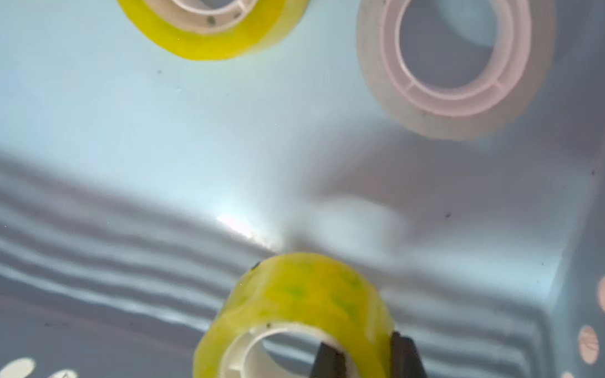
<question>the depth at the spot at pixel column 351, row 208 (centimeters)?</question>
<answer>11.9 cm</answer>
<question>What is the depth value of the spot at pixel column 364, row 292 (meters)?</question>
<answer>0.094 m</answer>
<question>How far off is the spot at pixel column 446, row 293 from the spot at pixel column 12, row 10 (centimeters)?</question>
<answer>15.8 cm</answer>
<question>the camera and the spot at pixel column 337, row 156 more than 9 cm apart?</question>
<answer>yes</answer>
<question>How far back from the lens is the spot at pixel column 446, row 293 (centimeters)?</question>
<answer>11.9 cm</answer>
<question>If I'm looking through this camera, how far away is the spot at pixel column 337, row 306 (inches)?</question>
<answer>3.4 in</answer>
